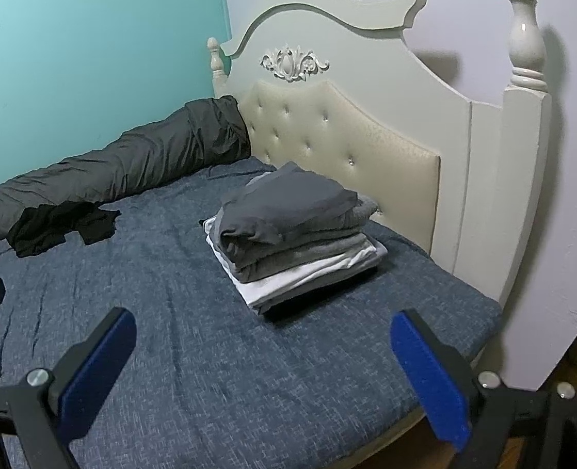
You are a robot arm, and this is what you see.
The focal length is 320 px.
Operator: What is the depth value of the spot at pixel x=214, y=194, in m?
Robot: About 1.053 metres.
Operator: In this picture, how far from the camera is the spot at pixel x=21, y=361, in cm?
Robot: About 45.2 centimetres.
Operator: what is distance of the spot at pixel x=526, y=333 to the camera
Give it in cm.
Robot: About 49.1 centimetres.
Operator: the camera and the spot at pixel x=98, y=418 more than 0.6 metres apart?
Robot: No.
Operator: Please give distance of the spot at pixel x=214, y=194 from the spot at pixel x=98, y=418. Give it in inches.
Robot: About 31.9 inches.
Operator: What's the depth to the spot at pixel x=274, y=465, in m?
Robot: About 0.309 metres.
